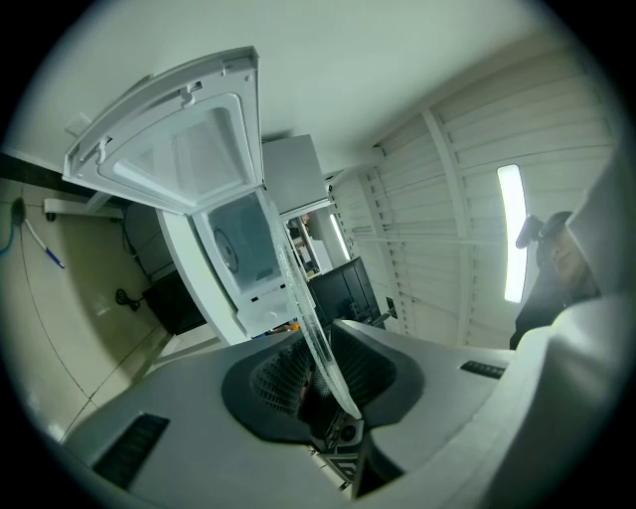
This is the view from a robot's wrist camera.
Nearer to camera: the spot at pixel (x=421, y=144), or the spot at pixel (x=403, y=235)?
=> the spot at pixel (x=421, y=144)
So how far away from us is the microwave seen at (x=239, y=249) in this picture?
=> 63.4 cm
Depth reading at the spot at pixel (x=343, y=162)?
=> 180.2 cm
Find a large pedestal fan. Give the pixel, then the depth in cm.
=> This photo doesn't show any large pedestal fan.
